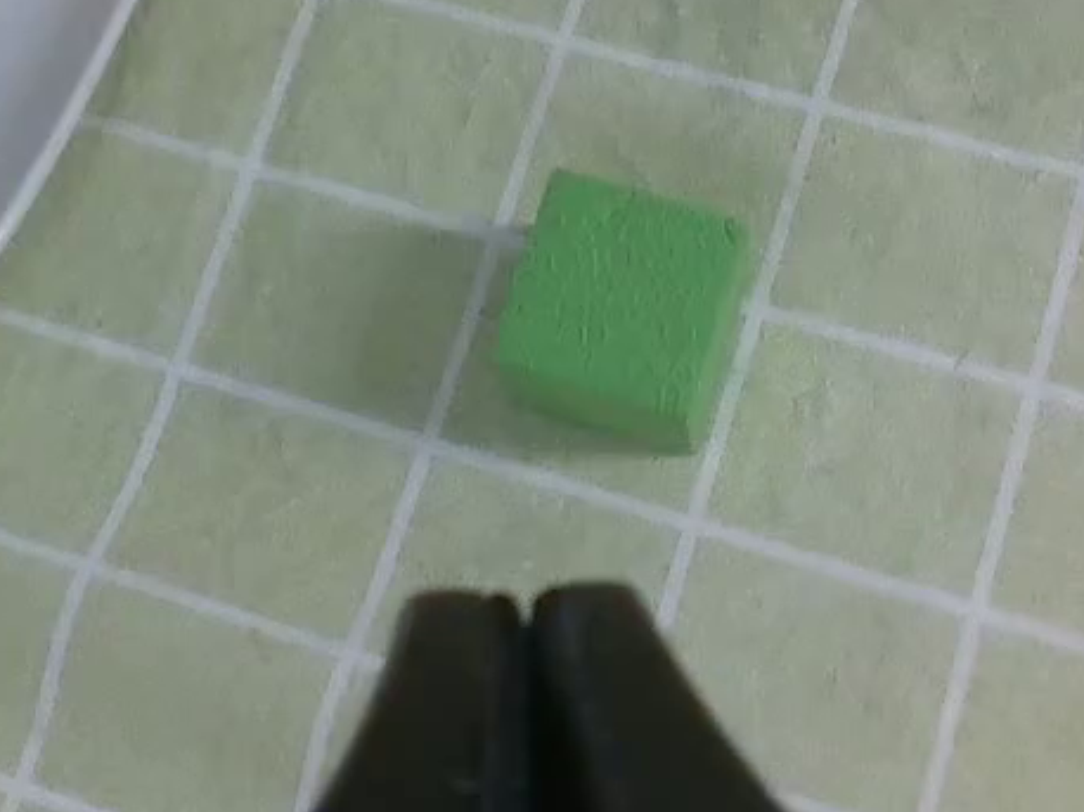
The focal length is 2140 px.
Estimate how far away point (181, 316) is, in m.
0.40
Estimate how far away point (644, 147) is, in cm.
39.2
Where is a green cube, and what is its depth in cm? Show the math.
Pixel: (611, 351)
Opposite edges: (591, 426), (655, 196)
Span in pixels = √((655 − 591)² + (426 − 196)²) = 239 px
True span ≈ 4.0 cm
Distance from the camera = focal length × true span / span in pixels = 2140 × 4.0 / 239 = 35.8 cm
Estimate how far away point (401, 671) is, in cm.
10.4
